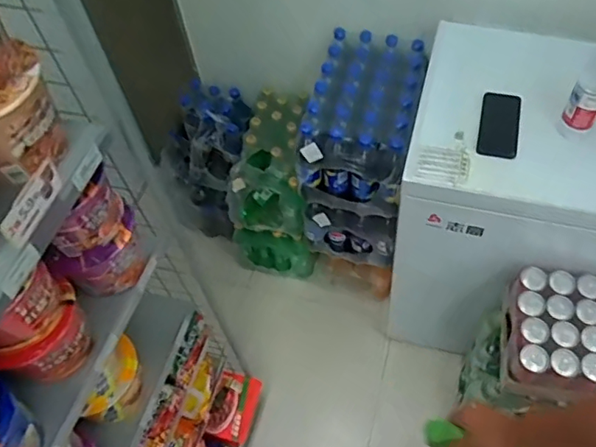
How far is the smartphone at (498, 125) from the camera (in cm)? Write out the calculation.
Edges: (504, 93), (495, 157)
Real size across the view ≈ 13.3 cm
Size in pixels = √((504 − 495)² + (157 − 93)²) = 65 px
Focal length ≈ 540 px
Depth = focal length × real size / size in pixels = 540 × 13.3 / 65 = 110.5 cm
